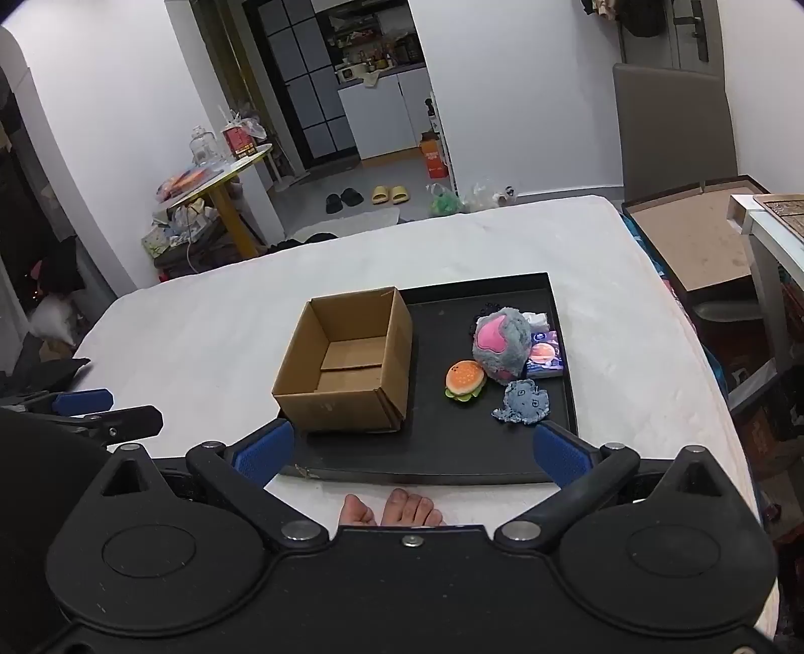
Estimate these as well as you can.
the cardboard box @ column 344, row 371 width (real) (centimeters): 18.4
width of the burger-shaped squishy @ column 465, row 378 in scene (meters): 0.052
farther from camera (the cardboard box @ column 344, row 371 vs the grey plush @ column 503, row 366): cardboard box
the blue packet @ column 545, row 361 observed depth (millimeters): 483
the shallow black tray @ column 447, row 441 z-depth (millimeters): 463
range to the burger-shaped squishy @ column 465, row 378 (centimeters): 49.6
